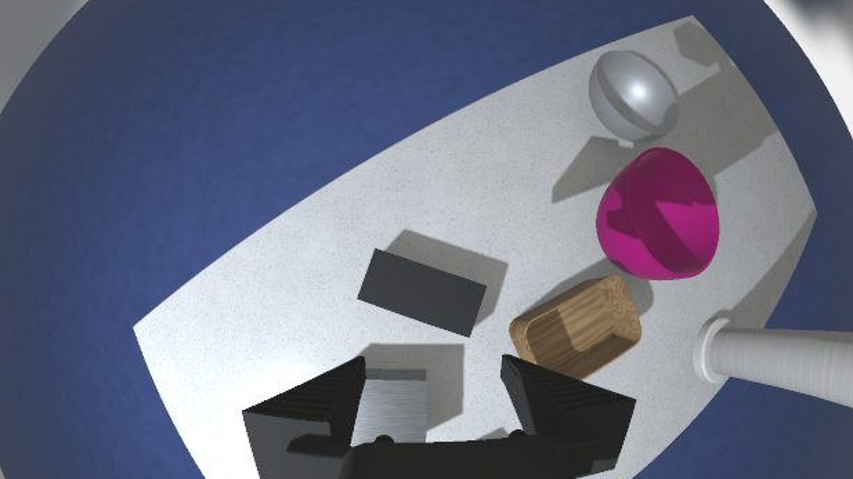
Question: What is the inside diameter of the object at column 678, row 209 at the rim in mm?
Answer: around 128 mm

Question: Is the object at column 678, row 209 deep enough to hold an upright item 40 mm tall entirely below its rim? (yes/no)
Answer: yes

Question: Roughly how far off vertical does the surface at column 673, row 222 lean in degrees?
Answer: around 15°

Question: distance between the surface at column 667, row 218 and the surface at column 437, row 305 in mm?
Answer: around 312 mm

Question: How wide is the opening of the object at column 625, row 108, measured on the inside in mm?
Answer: around 124 mm

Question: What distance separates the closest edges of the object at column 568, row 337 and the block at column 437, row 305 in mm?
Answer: around 42 mm

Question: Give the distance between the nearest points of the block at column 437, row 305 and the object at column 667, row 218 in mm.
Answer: around 140 mm

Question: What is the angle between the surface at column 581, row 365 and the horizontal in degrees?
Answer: around 88°

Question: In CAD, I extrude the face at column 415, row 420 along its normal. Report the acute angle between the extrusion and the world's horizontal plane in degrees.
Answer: around 90°

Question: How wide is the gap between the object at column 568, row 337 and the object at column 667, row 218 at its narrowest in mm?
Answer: around 20 mm

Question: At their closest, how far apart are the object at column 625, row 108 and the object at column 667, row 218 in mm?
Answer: around 30 mm

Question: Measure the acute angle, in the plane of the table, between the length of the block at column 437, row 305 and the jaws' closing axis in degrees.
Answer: around 19°

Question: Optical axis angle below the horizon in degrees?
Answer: around 79°

